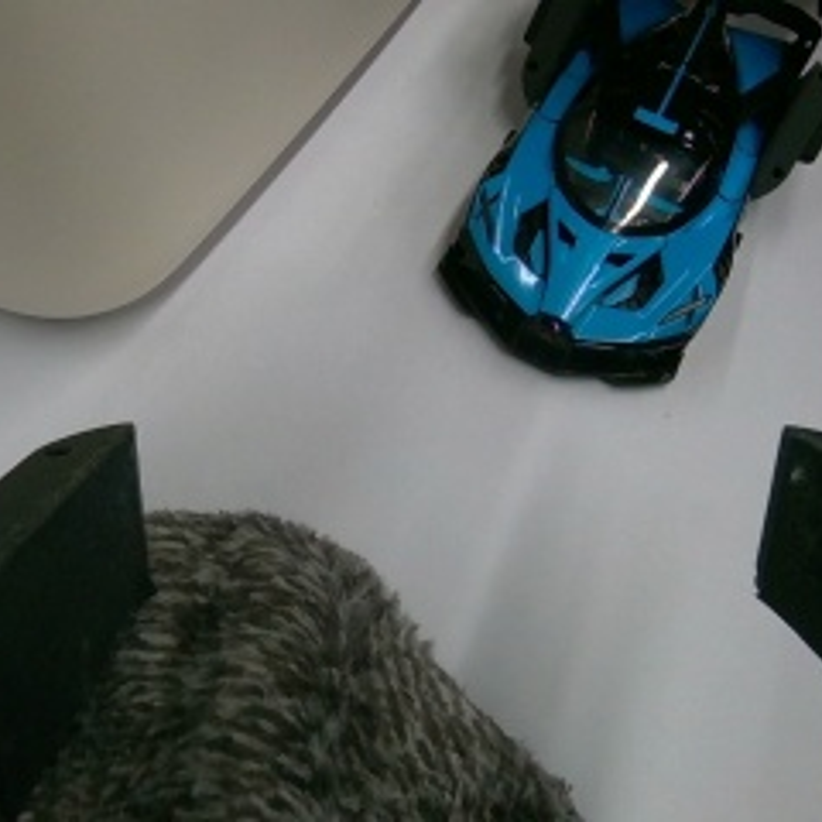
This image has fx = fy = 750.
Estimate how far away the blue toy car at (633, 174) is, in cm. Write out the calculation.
Real size ~ 6.3 cm
Edge pixels: (515, 130), (740, 214)
Size in pixels = sqrt((740 - 515)**2 + (214 - 130)**2) = 240 px
Distance = focal length * real size / size in pixels = 750 * 6.3 / 240 = 19.7 cm
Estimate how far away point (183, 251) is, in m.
0.18
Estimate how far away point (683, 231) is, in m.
0.19
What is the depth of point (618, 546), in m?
0.17
